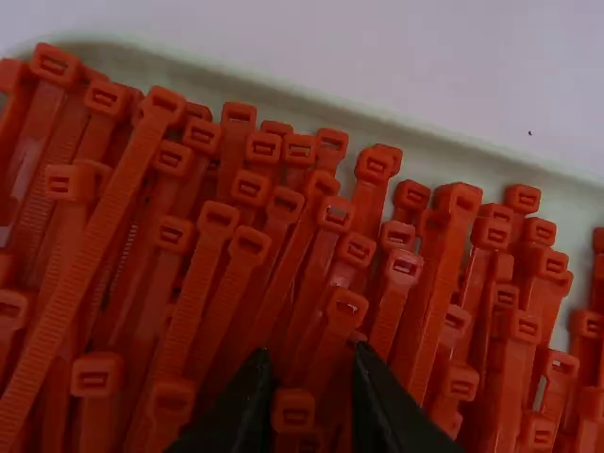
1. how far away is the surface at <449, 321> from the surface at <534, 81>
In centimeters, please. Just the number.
9.1
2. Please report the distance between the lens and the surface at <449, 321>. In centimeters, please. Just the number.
9.9
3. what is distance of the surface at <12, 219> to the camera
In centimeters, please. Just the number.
8.5
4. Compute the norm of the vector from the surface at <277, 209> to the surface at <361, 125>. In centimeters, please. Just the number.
3.7
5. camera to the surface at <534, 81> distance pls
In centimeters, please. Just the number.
12.8
